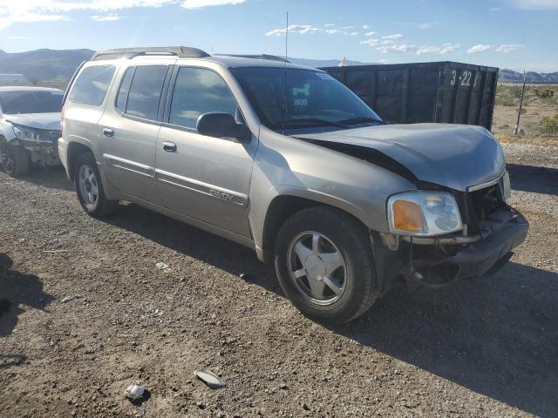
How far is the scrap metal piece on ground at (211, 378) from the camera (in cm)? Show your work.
Edges: (198, 370), (221, 387)
True size ≈ 17.8 cm
Size in pixels = √((221 − 198)² + (387 − 370)²) = 29 px
Focal length ≈ 460 px
Distance = focal length × true size / size in pixels = 460 × 17.8 / 29 = 282.3 cm
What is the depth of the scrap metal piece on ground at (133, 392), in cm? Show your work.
Edges: (124, 392), (144, 392)
True size ≈ 11.9 cm
Size in pixels = 144 − 124 = 20 px
Distance = focal length × true size / size in pixels = 460 × 11.9 / 20 = 273.7 cm
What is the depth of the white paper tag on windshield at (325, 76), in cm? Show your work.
Edges: (315, 74), (334, 77)
True size ≈ 18.9 cm
Size in pixels = √((334 − 315)² + (77 − 74)²) = 19 px
Distance = focal length × true size / size in pixels = 460 × 18.9 / 19 = 457.6 cm
